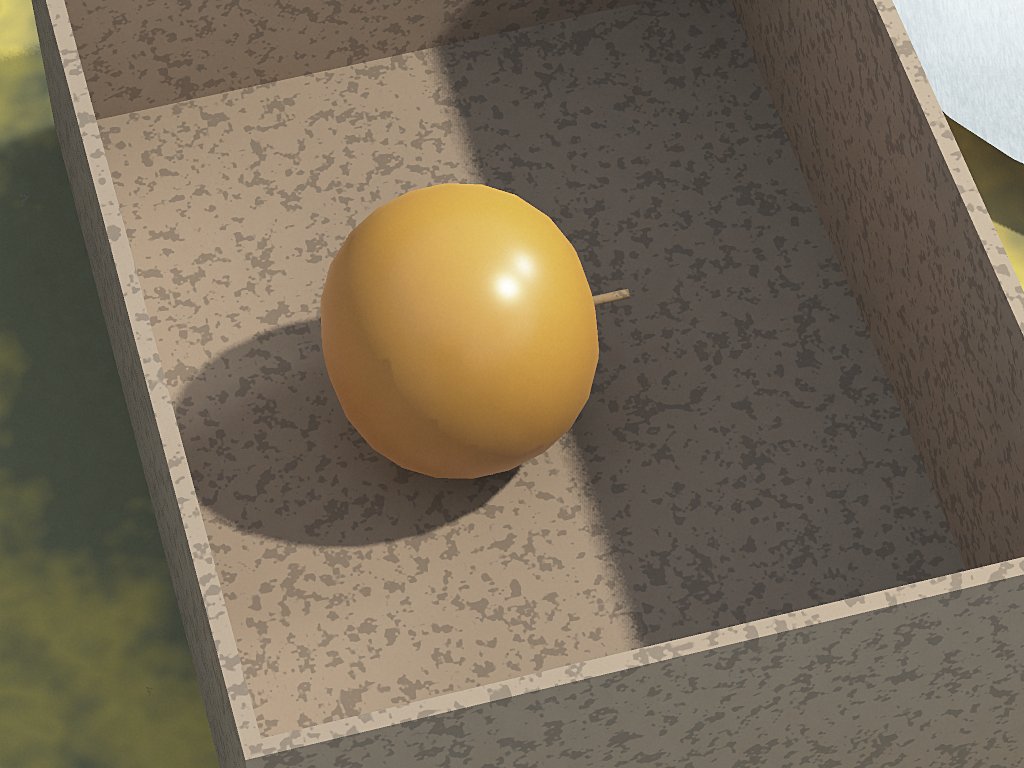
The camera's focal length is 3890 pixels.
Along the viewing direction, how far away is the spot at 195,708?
0.975 metres.
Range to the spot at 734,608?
0.985 metres.
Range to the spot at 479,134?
1.087 metres.
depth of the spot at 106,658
0.986 metres.
